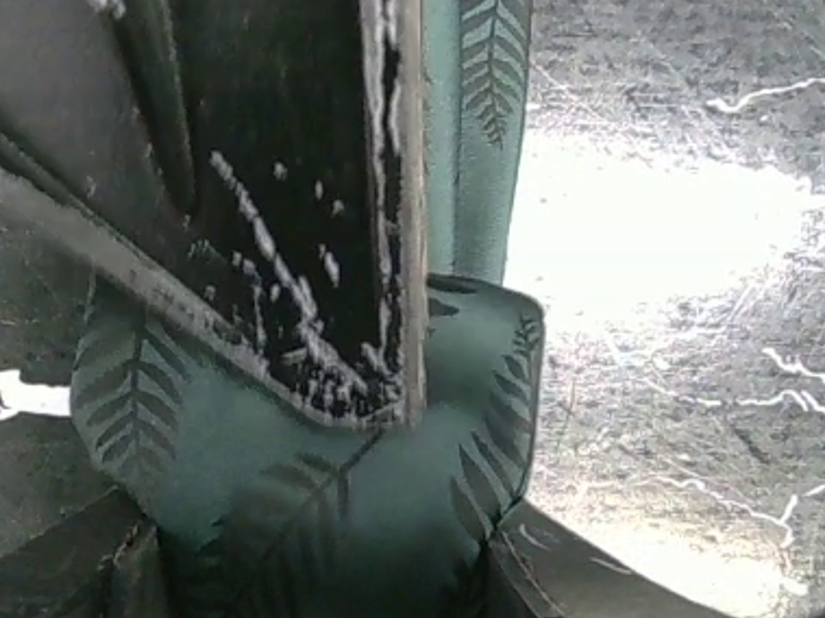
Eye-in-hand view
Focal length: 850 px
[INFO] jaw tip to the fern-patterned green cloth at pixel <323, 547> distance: 5 cm
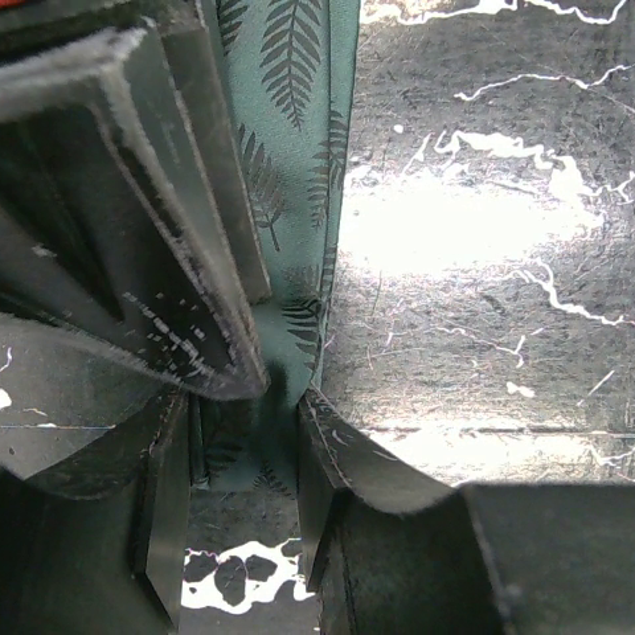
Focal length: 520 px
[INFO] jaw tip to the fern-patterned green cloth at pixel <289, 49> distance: 10 cm
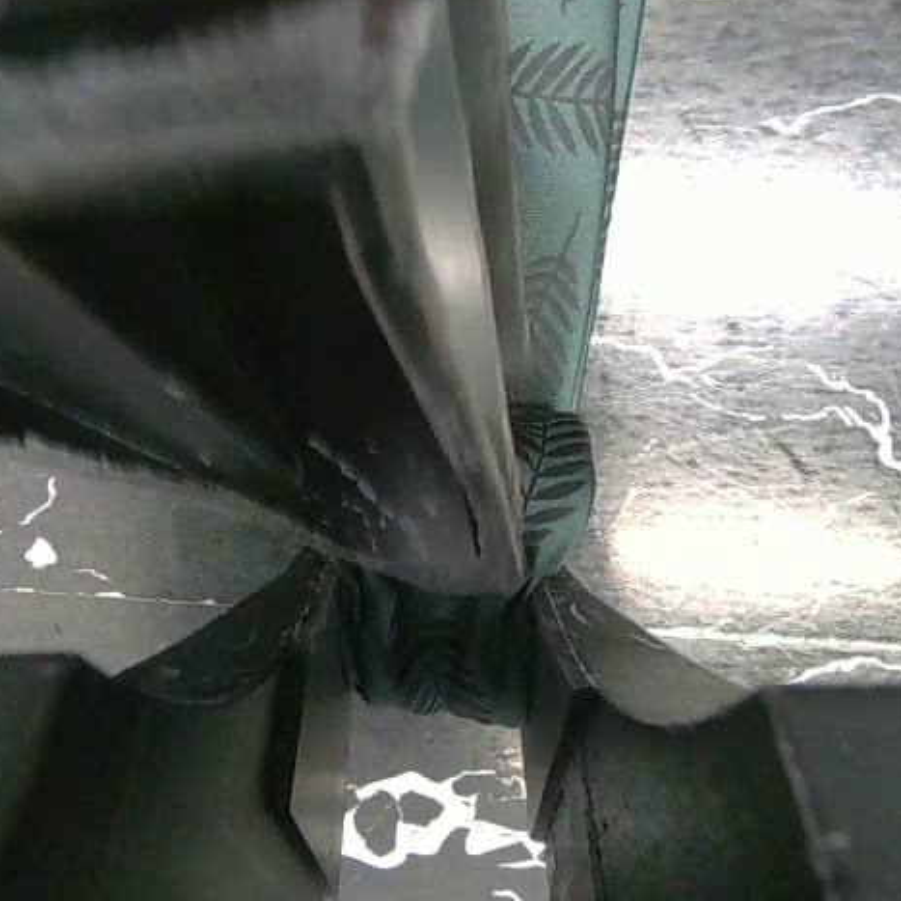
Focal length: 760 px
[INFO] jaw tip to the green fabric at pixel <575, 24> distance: 10 cm
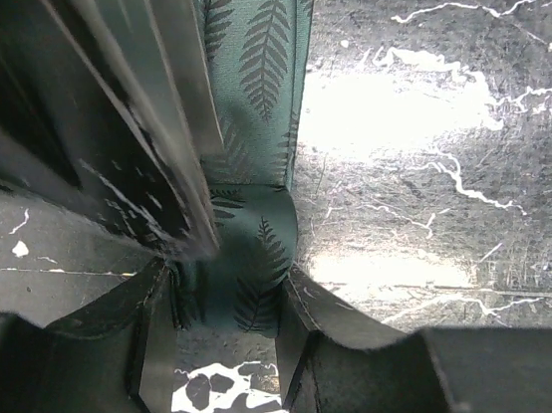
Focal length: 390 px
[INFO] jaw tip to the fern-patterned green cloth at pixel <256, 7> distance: 9 cm
